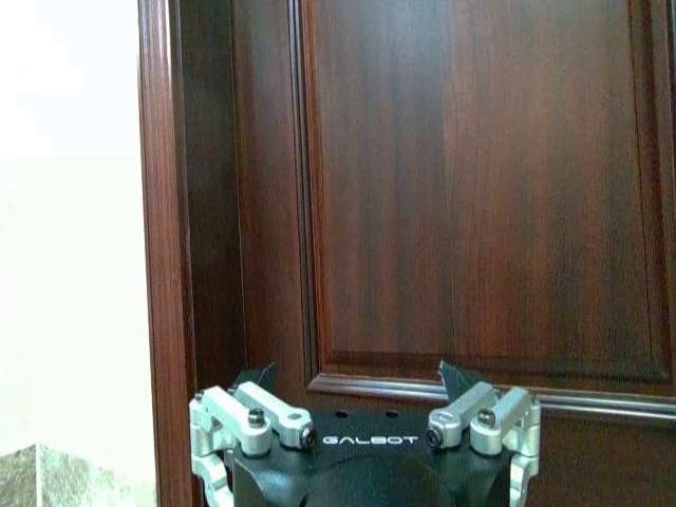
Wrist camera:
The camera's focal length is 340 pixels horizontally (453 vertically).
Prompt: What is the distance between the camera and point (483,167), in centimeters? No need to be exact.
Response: 40 cm

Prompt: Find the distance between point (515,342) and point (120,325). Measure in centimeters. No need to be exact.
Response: 59 cm

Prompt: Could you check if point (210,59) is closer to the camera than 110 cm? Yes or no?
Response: yes

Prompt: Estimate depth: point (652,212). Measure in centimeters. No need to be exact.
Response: 33 cm

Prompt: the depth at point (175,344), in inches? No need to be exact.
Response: 19 in

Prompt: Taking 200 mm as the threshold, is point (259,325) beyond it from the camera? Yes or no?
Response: yes

